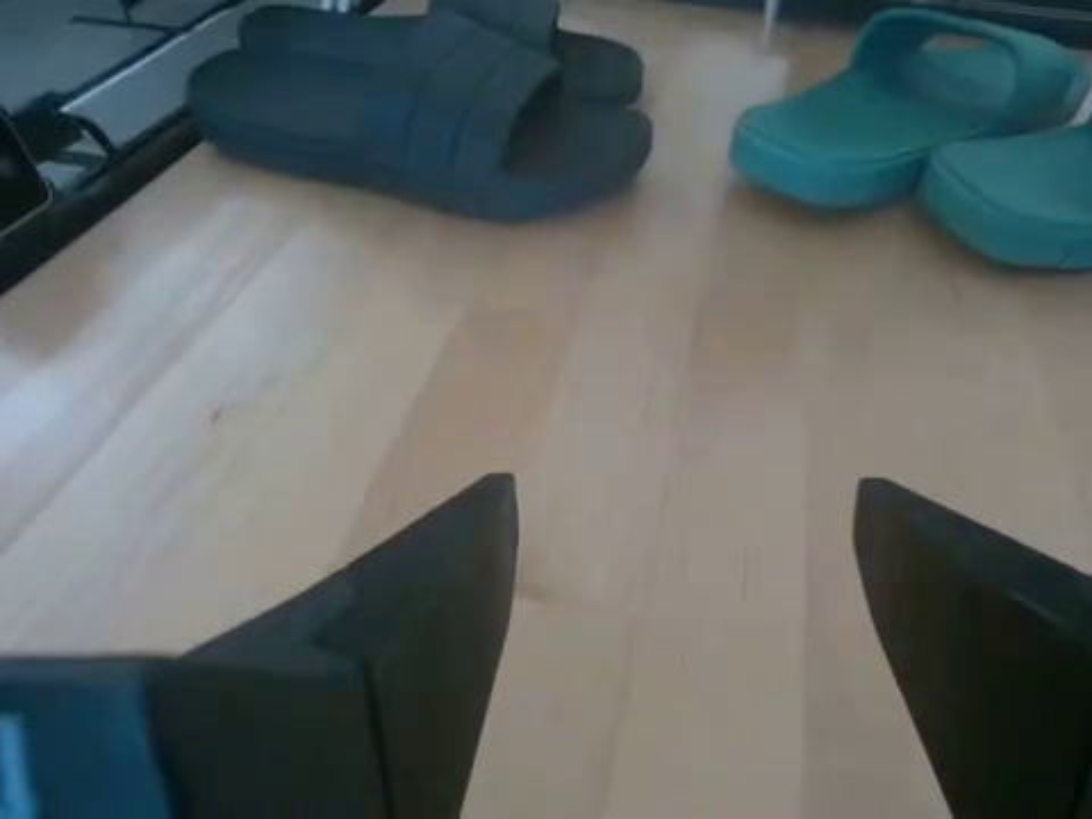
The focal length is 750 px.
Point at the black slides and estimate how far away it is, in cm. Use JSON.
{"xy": [426, 103], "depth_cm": 33.9}
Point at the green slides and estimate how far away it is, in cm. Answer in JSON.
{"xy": [1074, 137], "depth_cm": 38.1}
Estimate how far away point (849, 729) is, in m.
0.20
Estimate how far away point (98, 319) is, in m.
0.30
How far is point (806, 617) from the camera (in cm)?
21.8
